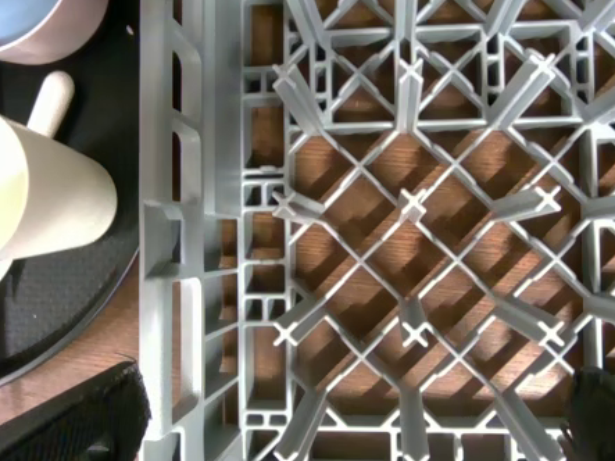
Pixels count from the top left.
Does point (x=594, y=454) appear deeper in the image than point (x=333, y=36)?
Nope.
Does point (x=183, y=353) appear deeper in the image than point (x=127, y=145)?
Nope.
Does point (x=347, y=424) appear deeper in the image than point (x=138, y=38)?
Nope.
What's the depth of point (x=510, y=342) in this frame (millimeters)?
255 mm.
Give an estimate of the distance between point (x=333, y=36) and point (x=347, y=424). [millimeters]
225 mm.
